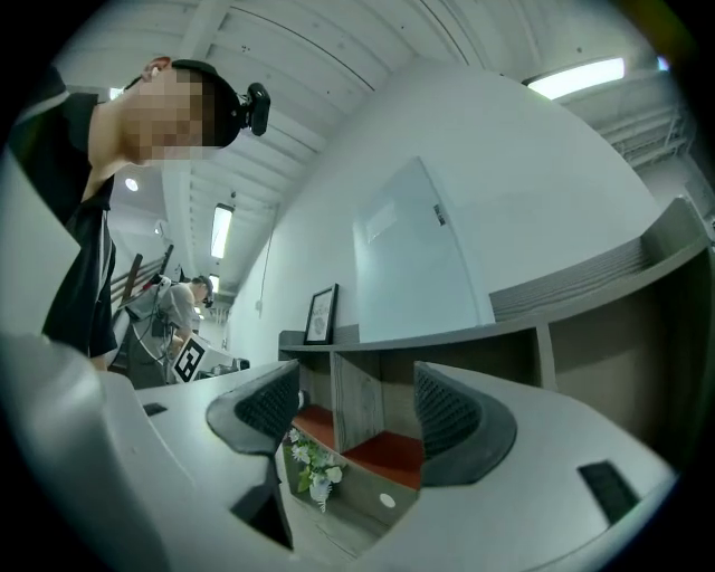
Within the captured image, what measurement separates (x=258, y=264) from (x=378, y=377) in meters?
2.02

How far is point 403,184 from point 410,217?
8.3cm

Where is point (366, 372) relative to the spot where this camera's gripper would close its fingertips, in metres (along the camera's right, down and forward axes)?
(0.026, 0.142, 0.236)

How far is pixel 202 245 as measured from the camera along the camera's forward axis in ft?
7.24

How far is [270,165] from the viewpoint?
134.2 cm

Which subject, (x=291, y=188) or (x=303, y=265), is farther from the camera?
(x=291, y=188)

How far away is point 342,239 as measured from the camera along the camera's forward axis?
62.1 centimetres

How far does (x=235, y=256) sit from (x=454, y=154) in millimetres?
3371

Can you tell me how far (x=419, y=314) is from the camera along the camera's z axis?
234 millimetres

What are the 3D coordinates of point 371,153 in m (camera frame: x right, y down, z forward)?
(0.057, -0.558, 0.623)

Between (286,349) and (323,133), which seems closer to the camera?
(286,349)

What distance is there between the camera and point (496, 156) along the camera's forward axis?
0.26 m

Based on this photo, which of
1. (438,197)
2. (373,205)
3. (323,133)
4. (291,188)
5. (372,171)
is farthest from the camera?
(291,188)

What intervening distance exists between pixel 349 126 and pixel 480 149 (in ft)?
3.45

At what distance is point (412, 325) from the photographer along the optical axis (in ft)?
0.79

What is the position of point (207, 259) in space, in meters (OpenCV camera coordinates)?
(-2.886, -0.447, 2.586)

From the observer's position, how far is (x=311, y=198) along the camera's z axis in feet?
3.33

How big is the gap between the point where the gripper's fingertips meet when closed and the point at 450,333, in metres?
0.12

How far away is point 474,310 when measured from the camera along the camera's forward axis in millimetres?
171

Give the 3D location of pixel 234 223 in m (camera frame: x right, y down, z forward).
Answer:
(-1.711, -0.815, 1.955)

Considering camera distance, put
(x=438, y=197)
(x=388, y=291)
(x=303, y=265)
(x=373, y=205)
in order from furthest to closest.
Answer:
(x=303, y=265) > (x=373, y=205) > (x=388, y=291) > (x=438, y=197)

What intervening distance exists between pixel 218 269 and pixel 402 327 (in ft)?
13.34

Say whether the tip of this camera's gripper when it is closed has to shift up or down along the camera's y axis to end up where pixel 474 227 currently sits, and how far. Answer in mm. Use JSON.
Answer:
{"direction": "up", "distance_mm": 161}

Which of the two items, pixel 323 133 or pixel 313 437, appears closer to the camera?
pixel 313 437

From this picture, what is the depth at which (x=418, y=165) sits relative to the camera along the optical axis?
0.27m

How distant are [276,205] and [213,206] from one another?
0.83 metres

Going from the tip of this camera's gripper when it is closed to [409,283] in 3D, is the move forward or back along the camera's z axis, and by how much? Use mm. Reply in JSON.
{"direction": "forward", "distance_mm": 151}
